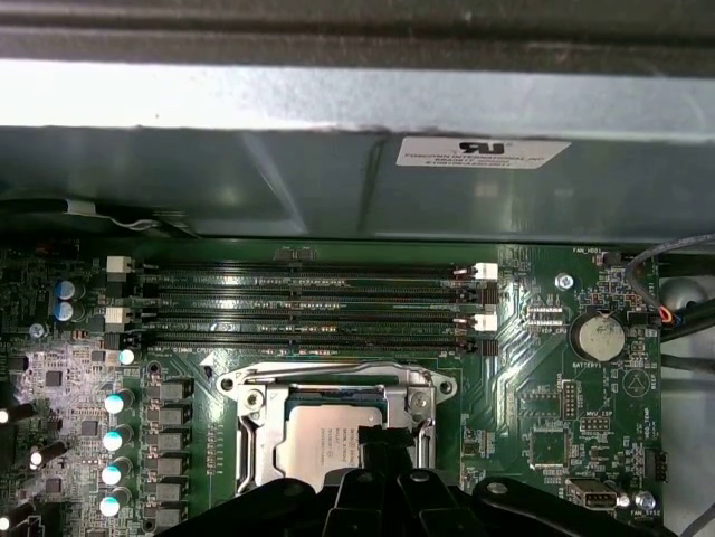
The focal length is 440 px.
Q1. Tell me the distance between the camera and the spot at [196, 309].
a. 9.4 cm
b. 18.9 cm
A1. b

Q2. depth from camera for the spot at [179, 433]
a. 11.4 cm
b. 7.1 cm
c. 18.1 cm
A2. c

Q3. Estimate, in the real 3D scene, the distance from the spot at [278, 242] to the spot at [247, 279].
A3. 2.1 cm

Q4. How far is the spot at [196, 309] away from the spot at [200, 173]?
a. 5.8 cm
b. 14.0 cm
c. 9.0 cm
d. 3.7 cm
A4. c

